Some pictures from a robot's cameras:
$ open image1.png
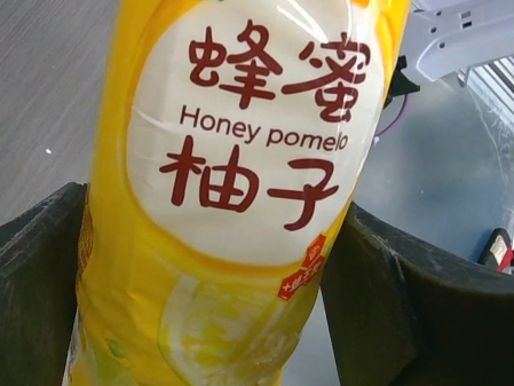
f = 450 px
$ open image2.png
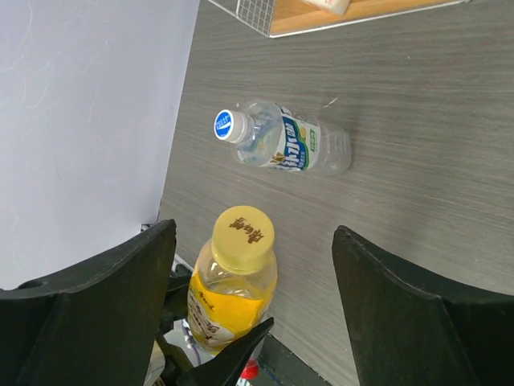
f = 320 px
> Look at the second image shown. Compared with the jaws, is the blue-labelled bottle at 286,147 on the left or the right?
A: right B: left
A
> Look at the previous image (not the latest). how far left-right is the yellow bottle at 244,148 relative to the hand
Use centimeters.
1.0 cm right
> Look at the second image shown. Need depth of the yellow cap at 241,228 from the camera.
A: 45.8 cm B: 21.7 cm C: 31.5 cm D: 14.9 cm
D
